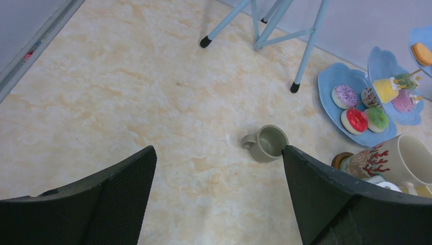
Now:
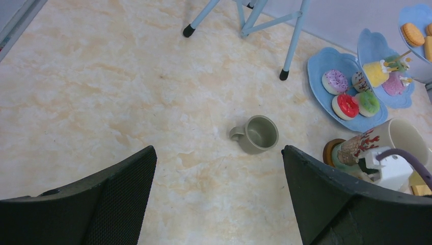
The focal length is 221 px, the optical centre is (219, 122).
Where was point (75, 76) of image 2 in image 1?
[99, 80]
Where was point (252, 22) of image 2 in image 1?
[266, 36]
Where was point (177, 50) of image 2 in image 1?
[194, 59]
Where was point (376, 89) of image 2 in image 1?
[385, 105]
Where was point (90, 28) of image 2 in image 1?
[115, 35]
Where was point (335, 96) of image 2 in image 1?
[345, 110]
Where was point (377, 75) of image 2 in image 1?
[387, 91]
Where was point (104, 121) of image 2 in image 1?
[123, 123]
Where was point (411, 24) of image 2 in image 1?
[421, 44]
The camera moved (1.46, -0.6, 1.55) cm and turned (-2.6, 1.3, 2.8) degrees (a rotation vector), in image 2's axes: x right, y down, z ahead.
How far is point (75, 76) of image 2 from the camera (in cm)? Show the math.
Match in image 1: (99, 80)
Lens distortion: small
With the camera's turn undone = (99, 80) rotated by (2.6, -1.3, -2.8) degrees = (89, 75)
Disparity in x = 89 - 75 = 14 px
Pixels from centre = 89 - 219 = -130 px
Depth = (focal length * move right - pixels from centre * move ahead) / disparity = (221 * 1.46 - (-130) * 1.55) / 14 = (322.66 - (-201.5)) / 14 = 524.16 / 14 = 37.4 cm
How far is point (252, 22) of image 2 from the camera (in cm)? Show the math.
Match in image 1: (266, 36)
Lens distortion: small
With the camera's turn undone = (266, 36) rotated by (2.6, -1.3, -2.8) degrees = (257, 23)
Disparity in x = 257 - 252 = 5 px, too small to triangulate
Estimated depth ≈ 50.2 cm
